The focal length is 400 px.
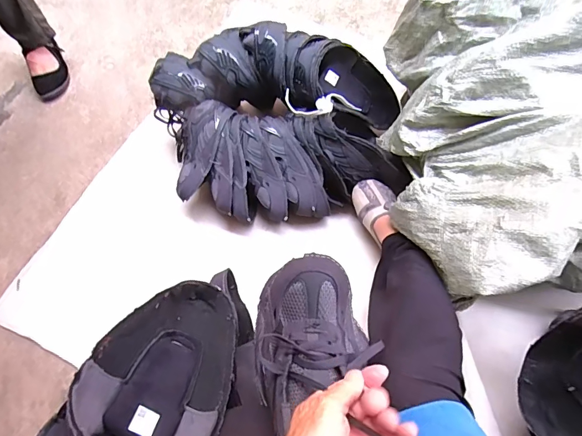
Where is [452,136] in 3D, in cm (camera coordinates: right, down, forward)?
(27.9, -14.1, 68.4)

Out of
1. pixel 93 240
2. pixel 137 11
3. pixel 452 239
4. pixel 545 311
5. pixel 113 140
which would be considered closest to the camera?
pixel 452 239

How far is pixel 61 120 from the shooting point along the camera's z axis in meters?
1.049

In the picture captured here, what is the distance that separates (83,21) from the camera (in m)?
1.274

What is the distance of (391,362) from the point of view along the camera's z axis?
405 mm

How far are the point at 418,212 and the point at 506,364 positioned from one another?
1.026 feet

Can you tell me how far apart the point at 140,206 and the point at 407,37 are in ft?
2.226

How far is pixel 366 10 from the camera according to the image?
119.9 cm

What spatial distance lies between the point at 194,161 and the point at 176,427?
52.3cm

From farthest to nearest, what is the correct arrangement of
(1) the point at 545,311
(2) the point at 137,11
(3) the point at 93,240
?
(2) the point at 137,11
(3) the point at 93,240
(1) the point at 545,311

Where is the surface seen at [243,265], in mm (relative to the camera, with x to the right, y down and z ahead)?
(-104, 104, 867)

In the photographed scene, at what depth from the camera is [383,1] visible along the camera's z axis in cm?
120.7

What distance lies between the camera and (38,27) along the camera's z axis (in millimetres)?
1053

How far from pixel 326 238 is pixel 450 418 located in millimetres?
516

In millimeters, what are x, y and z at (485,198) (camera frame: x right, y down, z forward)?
(299, -30, 608)

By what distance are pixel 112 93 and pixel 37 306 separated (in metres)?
0.603

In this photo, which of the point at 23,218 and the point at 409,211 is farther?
the point at 23,218

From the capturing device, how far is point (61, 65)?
114.7cm

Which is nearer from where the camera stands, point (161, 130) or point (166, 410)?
point (166, 410)

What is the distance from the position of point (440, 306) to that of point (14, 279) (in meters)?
0.858

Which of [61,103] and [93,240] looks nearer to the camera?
[93,240]

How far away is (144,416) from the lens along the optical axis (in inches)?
17.52

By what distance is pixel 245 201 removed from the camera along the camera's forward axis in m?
0.809
